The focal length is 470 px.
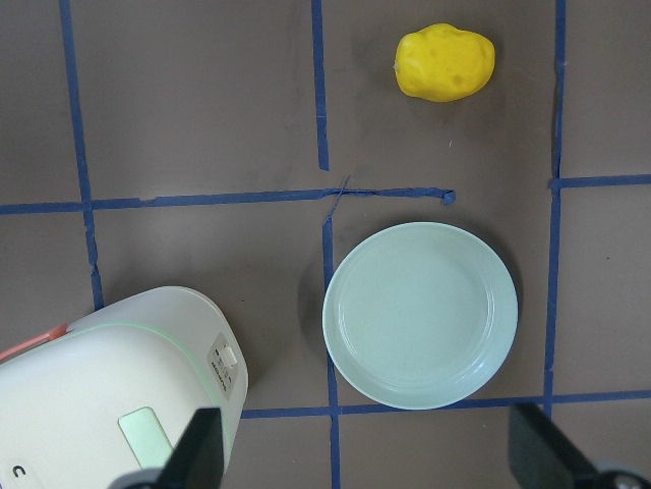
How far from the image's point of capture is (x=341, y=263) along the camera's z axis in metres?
0.47

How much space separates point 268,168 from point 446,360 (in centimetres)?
27.7

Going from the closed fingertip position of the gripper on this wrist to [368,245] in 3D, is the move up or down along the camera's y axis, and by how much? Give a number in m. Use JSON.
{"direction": "up", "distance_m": 0.056}

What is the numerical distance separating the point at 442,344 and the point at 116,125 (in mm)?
406

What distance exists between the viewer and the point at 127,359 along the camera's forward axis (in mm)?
328

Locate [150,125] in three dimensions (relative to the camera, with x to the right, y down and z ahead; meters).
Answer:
(-0.182, -0.116, 0.471)

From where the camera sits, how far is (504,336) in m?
0.49

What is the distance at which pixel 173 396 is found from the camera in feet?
1.09

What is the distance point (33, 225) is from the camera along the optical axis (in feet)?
1.60

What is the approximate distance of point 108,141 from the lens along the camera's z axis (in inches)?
18.61

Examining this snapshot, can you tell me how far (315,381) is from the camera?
0.52 m

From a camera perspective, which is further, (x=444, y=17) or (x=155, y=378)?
(x=444, y=17)

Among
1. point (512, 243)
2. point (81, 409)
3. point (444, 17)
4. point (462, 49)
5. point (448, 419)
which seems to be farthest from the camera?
point (448, 419)

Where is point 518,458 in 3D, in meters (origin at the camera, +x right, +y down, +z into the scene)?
(0.056, 0.065, 0.140)

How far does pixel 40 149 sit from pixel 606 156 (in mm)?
577

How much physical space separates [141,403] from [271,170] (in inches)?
9.86

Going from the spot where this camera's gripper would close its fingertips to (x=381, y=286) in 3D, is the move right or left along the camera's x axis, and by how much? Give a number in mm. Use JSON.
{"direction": "right", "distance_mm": 42}

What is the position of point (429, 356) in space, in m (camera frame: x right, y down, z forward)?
(0.106, 0.123, 0.506)

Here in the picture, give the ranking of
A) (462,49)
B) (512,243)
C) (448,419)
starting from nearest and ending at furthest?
(462,49)
(512,243)
(448,419)

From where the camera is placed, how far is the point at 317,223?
490 mm

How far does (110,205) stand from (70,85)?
0.403 feet

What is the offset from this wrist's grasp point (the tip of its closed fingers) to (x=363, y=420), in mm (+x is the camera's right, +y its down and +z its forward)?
(25, 140, 366)

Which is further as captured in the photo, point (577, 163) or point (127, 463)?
point (577, 163)

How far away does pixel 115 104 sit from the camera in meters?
0.47

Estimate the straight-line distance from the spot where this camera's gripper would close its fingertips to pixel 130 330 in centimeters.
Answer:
23.9

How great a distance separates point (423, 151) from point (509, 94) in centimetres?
10.1
